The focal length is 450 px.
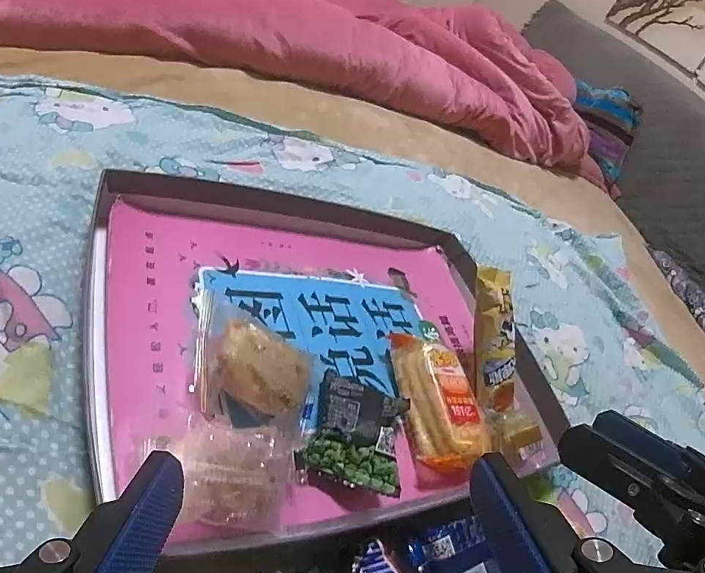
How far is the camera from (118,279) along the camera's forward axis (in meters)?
0.230

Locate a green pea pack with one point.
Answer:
(352, 449)

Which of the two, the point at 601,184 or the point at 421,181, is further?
the point at 601,184

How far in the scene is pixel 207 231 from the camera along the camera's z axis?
0.297m

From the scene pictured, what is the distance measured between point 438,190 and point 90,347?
0.453m

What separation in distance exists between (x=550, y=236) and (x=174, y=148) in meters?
0.561

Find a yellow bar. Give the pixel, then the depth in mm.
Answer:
(495, 335), 299 mm

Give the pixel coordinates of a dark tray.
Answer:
(98,305)

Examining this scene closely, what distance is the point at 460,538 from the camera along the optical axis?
0.201m

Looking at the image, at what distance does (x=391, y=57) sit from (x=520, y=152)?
1.397 feet

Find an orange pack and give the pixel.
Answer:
(444, 415)

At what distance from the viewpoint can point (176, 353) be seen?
0.220 m

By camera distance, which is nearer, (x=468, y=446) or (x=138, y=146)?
(x=468, y=446)

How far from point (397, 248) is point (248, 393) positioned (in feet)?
0.759

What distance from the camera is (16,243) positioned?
0.675ft

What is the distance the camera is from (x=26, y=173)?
250 millimetres

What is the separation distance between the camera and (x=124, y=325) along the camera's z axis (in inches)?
8.39

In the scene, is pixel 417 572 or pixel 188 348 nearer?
pixel 417 572

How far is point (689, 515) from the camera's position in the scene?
10.3 cm

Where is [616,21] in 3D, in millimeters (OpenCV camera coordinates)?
(1318, -1365, 1708)

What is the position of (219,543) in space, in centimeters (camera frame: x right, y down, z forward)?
(-4.8, 9.3, 14.2)
